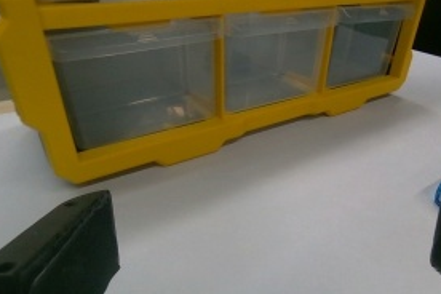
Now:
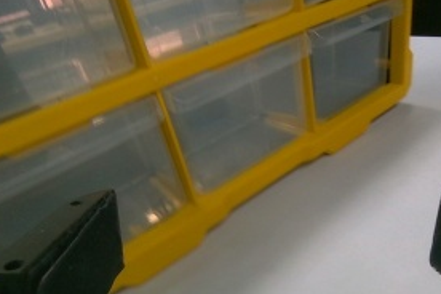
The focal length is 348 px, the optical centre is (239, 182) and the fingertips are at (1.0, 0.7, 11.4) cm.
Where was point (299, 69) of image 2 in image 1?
[324, 36]
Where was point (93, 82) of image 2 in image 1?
out of view
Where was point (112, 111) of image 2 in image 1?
[186, 19]
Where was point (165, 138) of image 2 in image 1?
[215, 52]
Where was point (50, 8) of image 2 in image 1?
out of view
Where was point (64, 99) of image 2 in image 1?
out of view
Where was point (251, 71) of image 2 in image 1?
[290, 24]
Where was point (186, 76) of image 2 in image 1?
[244, 11]
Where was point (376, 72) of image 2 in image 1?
[380, 64]
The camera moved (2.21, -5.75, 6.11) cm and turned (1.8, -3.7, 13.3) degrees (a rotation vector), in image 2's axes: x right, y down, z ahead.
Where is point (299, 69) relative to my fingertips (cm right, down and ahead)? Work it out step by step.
Same point in image 1: (324, 36)
Lens distortion: small
With the camera's turn undone = (324, 36) rotated by (-1.8, 3.7, -13.3) degrees = (312, 28)
Shift in y = 28 - 69 = -41 px
Pixels from centre = 28 - 182 = -154 px
Depth = (focal length × move down - pixels from centre × move ahead) / shift = (348 × (-5.75) - (-154) × 6.11) / (-41) = (-2001 - (-940.94)) / (-41) = -1060.06 / (-41) = 25.9 cm
Right of the camera = (x - centre x) × depth / focal length = (299 - 239) × 25.9 / 348 = 4.5 cm
Down from the camera = (y - centre y) × depth / focal length = (69 - 182) × 25.9 / 348 = -8.4 cm
From the fingertips = (right, down, depth) - fingertips = (4.5, -8.4, 25.9) - (1.0, 0.7, 11.4) = (3.5, -9.1, 14.5) cm
Is that point where the fingertips would close? no
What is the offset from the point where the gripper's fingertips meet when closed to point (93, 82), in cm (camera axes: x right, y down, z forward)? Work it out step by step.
Same point in image 1: out of view, so can't triangulate
Depth ≈ 17.8 cm
Right of the camera = (x - centre x) × depth / focal length = (93 - 239) × 17.8 / 348 = -7.5 cm
Down from the camera = (y - centre y) × depth / focal length = (82 - 182) × 17.8 / 348 = -5.1 cm
From the fingertips = (right, down, depth) - fingertips = (-7.5, -5.1, 17.8) - (1.0, 0.7, 11.4) = (-8.5, -5.8, 6.4) cm
Is that point where the fingertips would close? no
